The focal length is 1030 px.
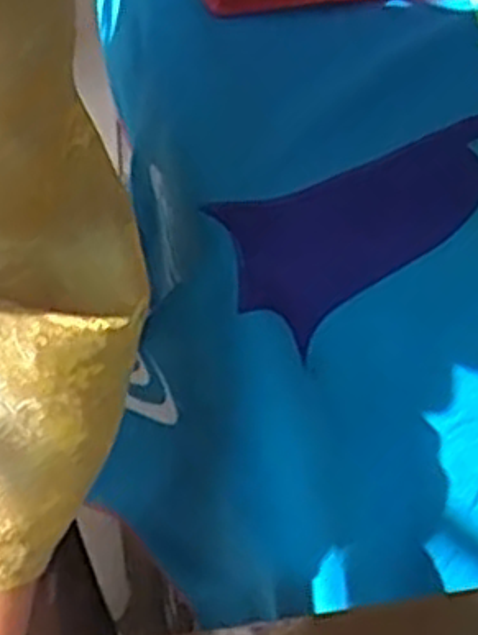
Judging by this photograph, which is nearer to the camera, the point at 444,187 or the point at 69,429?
the point at 69,429

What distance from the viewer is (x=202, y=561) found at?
0.528 m

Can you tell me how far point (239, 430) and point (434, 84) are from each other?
194mm

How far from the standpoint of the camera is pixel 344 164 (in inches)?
18.33

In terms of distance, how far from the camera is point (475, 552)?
0.586m

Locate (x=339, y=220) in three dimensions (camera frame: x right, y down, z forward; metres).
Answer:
(0.043, -0.042, 0.439)

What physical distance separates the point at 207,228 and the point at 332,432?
0.355 feet

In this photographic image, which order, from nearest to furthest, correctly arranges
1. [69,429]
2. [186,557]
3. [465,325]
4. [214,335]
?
[69,429] < [214,335] < [465,325] < [186,557]

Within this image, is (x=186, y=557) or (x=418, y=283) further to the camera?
(x=186, y=557)

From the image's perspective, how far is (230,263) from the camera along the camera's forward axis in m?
0.413

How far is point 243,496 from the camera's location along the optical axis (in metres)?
0.450

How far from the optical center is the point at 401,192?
457 mm

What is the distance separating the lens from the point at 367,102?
481 millimetres

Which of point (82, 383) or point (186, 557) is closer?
point (82, 383)

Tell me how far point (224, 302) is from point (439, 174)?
0.119 m

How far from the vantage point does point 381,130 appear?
1.546 feet

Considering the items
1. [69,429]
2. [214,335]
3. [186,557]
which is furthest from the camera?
[186,557]

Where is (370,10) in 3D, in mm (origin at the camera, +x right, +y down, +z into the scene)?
(67, -158, 513)

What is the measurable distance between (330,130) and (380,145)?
0.024 meters

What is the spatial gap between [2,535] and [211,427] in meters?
0.173

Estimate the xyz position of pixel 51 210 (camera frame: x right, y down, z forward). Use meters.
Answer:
(-0.049, -0.028, 0.272)

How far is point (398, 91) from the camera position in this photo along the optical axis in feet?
1.598

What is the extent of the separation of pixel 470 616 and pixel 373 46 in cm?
27.2
